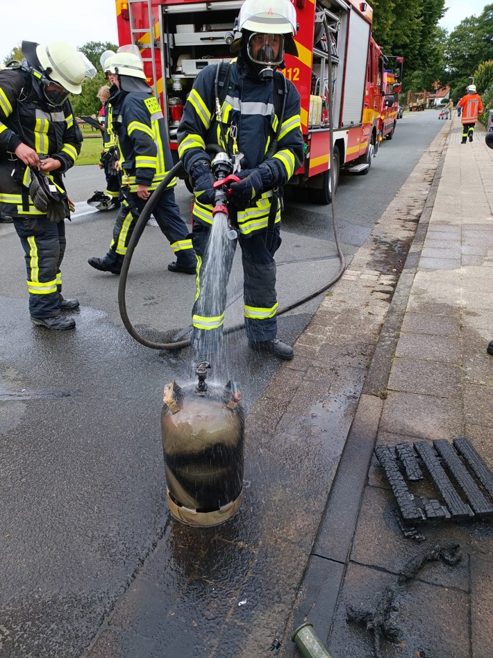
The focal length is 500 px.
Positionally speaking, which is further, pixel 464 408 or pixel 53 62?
pixel 53 62

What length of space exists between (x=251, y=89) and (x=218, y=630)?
2598 millimetres

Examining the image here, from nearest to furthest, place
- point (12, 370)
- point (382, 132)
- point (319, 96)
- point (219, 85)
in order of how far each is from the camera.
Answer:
point (219, 85), point (12, 370), point (319, 96), point (382, 132)

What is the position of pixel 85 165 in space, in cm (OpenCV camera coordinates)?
(-500, -507, 1539)

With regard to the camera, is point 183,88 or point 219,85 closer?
point 219,85

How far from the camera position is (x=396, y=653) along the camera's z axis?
62.4 inches

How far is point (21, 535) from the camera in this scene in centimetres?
205

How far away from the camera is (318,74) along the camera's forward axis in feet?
24.2

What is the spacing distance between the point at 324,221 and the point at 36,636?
22.4ft

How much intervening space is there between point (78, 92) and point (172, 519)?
3033 millimetres

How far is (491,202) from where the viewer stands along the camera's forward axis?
853 cm

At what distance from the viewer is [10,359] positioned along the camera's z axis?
138 inches

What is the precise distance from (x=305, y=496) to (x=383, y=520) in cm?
35

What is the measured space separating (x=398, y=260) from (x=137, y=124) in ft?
10.8

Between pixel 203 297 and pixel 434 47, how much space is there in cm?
3772

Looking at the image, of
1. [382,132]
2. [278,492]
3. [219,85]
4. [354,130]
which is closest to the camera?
[278,492]

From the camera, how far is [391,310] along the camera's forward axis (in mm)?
4227

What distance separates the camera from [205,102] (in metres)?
2.79

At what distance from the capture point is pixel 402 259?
5.89 meters

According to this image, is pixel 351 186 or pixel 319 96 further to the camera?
pixel 351 186

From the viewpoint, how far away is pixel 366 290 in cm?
483

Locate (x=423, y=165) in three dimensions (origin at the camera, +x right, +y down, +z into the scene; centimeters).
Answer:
(517, -477, 1447)

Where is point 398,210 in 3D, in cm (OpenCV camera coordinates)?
(265, -208, 866)
